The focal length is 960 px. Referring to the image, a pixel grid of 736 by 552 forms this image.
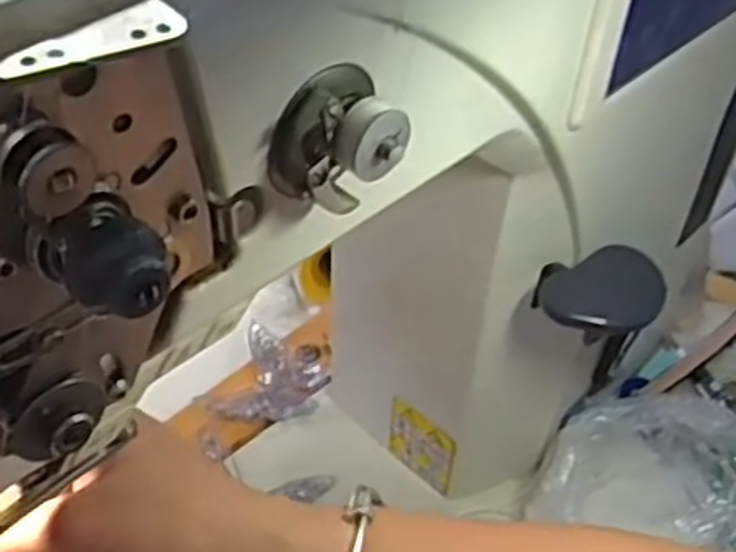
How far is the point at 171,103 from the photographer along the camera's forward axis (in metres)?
0.23

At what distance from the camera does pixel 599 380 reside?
0.58 m

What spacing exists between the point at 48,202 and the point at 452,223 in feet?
0.89

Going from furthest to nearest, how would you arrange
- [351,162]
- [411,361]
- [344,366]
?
[344,366] > [411,361] > [351,162]

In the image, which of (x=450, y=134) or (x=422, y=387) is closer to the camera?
(x=450, y=134)

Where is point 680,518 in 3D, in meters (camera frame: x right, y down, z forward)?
(0.178, 0.138, 0.535)

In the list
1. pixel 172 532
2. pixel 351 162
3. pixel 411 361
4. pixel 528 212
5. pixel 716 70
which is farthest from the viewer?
pixel 411 361

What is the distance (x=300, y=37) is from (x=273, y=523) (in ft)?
0.55

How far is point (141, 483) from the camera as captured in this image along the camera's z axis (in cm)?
32.0

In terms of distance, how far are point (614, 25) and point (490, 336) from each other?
0.18m

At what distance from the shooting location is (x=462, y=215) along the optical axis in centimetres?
43.4

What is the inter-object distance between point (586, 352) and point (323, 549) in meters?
0.27

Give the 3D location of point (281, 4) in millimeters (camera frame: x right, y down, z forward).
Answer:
(-20, -65, 232)

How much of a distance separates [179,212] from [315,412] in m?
0.38

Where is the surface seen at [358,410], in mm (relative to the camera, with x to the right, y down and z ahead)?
(-6, 87, 612)

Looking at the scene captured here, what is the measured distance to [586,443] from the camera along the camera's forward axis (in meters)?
0.53

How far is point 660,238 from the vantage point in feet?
1.84

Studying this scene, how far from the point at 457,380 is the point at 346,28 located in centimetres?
28.8

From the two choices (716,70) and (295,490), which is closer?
(716,70)

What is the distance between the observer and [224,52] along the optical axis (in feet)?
0.74

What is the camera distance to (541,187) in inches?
16.00

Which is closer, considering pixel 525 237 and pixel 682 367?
pixel 525 237

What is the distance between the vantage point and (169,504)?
0.32 m
